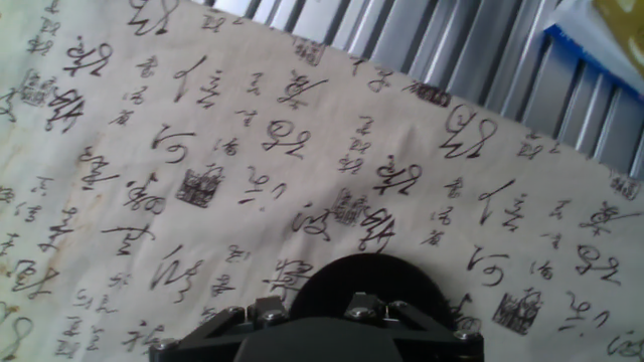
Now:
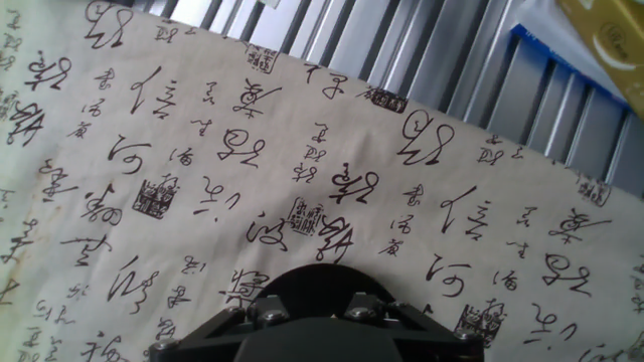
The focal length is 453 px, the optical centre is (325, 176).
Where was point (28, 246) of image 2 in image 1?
[68, 235]
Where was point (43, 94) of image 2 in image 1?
[83, 80]
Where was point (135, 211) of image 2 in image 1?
[179, 200]
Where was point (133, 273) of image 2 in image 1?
[176, 261]
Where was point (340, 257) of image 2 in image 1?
[383, 248]
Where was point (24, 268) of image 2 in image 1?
[64, 257]
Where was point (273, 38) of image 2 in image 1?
[315, 30]
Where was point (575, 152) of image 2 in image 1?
[602, 149]
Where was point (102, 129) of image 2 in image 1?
[144, 117]
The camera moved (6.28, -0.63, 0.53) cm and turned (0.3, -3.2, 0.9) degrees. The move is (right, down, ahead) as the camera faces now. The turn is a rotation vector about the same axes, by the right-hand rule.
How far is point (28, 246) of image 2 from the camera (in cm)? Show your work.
Same point in image 1: (68, 235)
Lens distortion: small
Corrected for the turn = (68, 235) rotated by (-0.3, 3.2, -0.9) degrees = (101, 239)
Shift in x = 101 - 28 = 73 px
Pixels from centre = 101 - 325 = -224 px
Depth = (focal length · move right - pixels from centre · move ahead) / shift = (453 · 6.28 - (-224) · 0.53) / 73 = (2844.84 - (-118.72)) / 73 = 2963.56 / 73 = 40.6 cm
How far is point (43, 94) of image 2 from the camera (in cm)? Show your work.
Same point in image 1: (83, 80)
Lens distortion: small
Corrected for the turn = (83, 80) rotated by (-0.3, 3.2, -0.9) degrees = (113, 89)
Shift in x = 113 - 43 = 70 px
Pixels from centre = 113 - 325 = -212 px
Depth = (focal length · move right - pixels from centre · move ahead) / shift = (453 · 6.28 - (-212) · 0.53) / 70 = (2844.84 - (-112.36)) / 70 = 2957.2 / 70 = 42.2 cm
